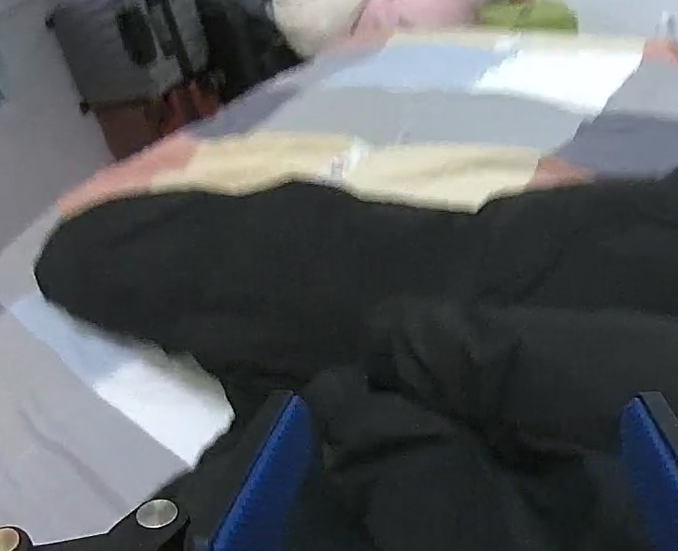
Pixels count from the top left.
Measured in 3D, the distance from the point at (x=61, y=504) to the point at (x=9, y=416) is 14.2 cm.
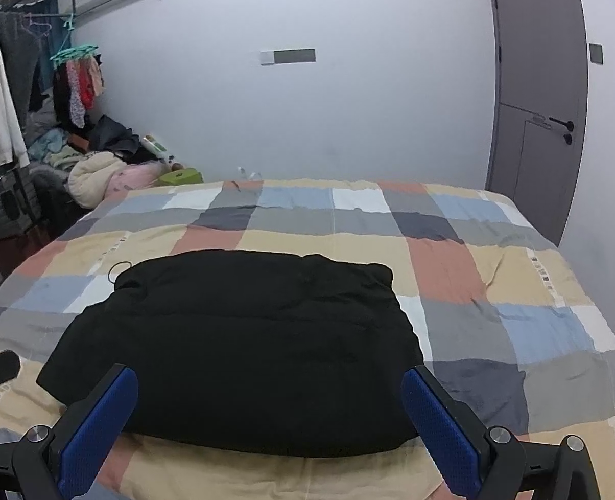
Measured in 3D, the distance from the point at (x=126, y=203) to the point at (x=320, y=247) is 86.4 cm.
